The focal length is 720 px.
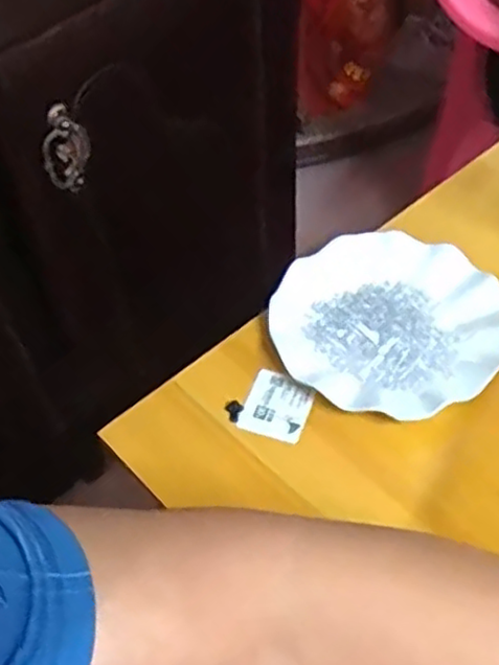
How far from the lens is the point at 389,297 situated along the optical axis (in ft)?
1.992

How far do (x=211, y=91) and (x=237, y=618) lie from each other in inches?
26.94

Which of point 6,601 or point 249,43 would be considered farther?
point 249,43

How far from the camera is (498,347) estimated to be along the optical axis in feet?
1.856

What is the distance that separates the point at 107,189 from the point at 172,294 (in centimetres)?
20.8

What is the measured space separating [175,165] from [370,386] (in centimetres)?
42.9

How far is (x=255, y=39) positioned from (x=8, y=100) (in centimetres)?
29.2

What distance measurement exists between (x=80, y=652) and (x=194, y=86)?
694 millimetres

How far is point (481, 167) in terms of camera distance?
72.7 centimetres

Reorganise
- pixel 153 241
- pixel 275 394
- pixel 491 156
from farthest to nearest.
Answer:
pixel 153 241 > pixel 491 156 > pixel 275 394

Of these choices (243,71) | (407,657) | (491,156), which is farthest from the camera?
(243,71)

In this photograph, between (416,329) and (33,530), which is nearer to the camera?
(33,530)

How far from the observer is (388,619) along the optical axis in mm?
264

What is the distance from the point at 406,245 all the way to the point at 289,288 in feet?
0.364

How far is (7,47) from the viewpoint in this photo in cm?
60.2

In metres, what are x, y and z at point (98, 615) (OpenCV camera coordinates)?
(-0.046, 0.087, 0.216)

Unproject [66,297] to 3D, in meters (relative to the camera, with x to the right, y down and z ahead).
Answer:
(-0.226, -0.043, 0.887)

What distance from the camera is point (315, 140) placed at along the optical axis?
4.992 feet

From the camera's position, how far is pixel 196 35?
0.751 m

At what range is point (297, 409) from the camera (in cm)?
56.1

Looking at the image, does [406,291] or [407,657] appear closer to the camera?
[407,657]

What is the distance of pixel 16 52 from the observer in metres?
0.611

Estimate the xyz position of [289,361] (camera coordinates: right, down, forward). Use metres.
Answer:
(0.031, 0.023, 0.571)
